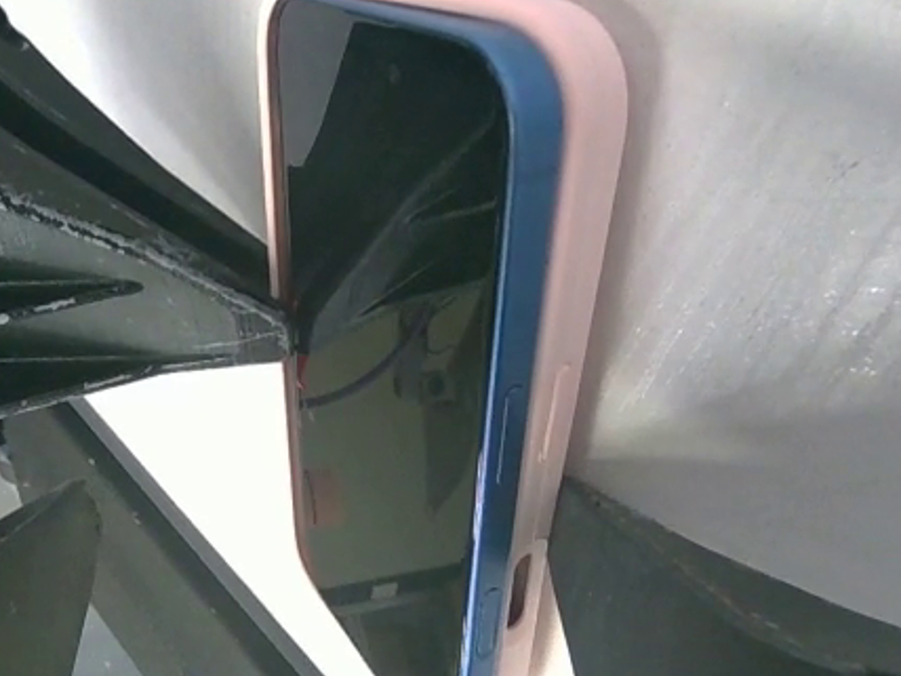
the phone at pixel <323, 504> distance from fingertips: 0.04 meters
